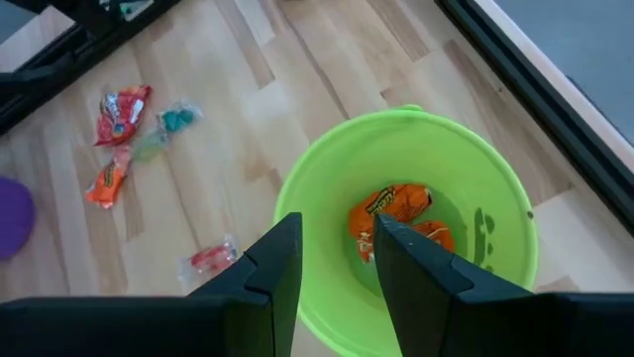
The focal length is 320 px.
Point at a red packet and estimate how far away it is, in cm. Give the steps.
Location: (122, 105)
Endpoints: (109, 145), (129, 87)
Size in pixels = √((129 − 109)² + (145 − 87)²) = 61 px
True size ≈ 8.0 cm
Depth = focal length × true size ÷ size in pixels = 320 × 8.0 ÷ 61 = 42.0 cm
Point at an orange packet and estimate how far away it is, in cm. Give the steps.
Location: (102, 192)
Endpoints: (97, 203), (125, 146)
Size in pixels = √((125 − 97)² + (203 − 146)²) = 64 px
True size ≈ 7.8 cm
Depth = focal length × true size ÷ size in pixels = 320 × 7.8 ÷ 64 = 39.0 cm
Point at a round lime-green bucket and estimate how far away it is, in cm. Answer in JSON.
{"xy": [399, 145], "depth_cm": 23.0}
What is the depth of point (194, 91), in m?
0.406
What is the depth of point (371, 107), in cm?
32.7
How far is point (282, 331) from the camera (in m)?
0.073
